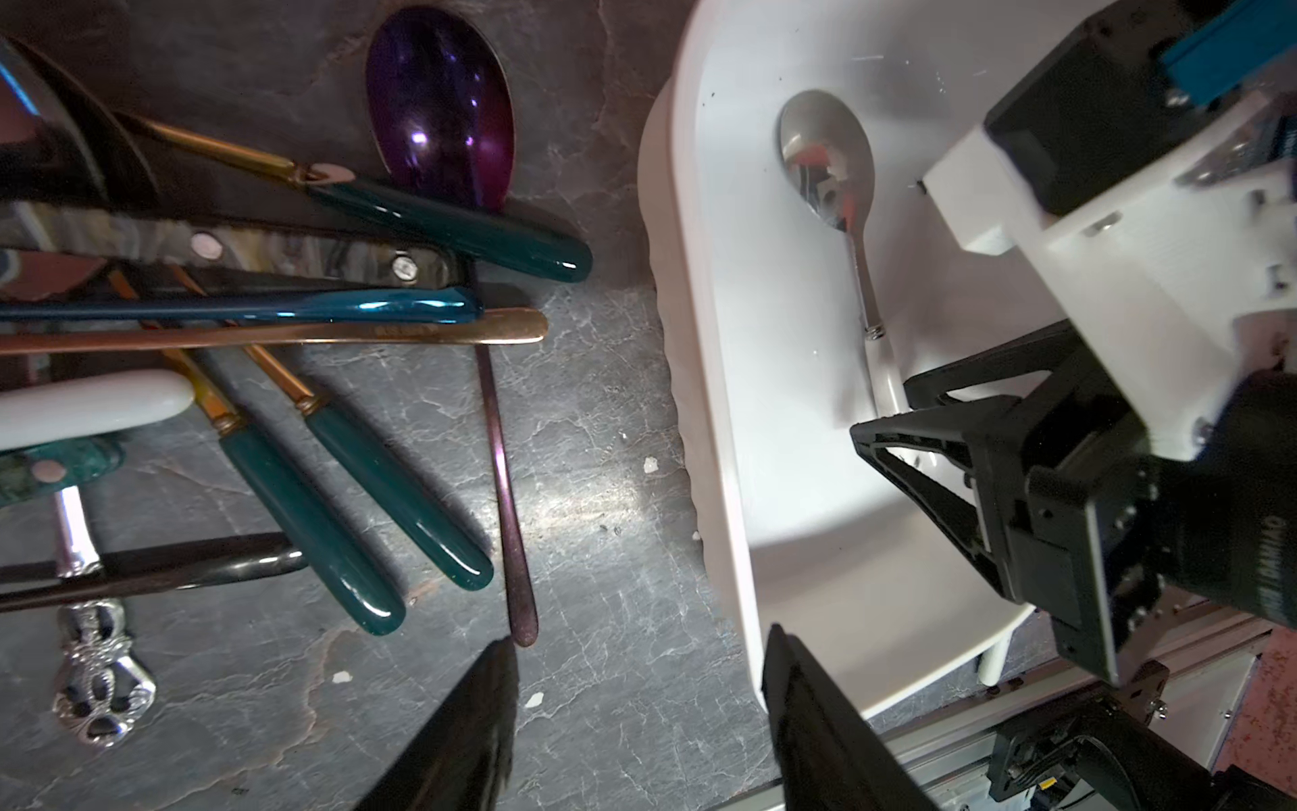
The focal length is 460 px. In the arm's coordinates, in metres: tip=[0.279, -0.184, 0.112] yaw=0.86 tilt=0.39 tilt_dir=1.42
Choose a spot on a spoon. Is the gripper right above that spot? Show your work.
Spoon: pixel (853, 245)
Spot straight below the gripper: (565, 472)
Offset right in the image ≈ 0.127 m
Offset up in the image ≈ 0.083 m
Image right, in the arm's axes = (cos(yaw), sin(yaw)) = (cos(0.86), sin(0.86)) = (0.652, 0.758)
Image up, in the arm's axes = (-sin(yaw), cos(yaw)) = (-0.758, 0.652)
Move = offset right * image right + offset up * image up = 0.127 * (0.652, 0.758) + 0.083 * (-0.758, 0.652) = (0.020, 0.150) m
Target = tip + move = (0.279, -0.184) + (0.020, 0.150) = (0.299, -0.034) m
Distance to move = sqrt(0.020^2 + 0.150^2) = 0.151 m
Lined up (within 0.02 m)? 0.151 >= 0.02, so no
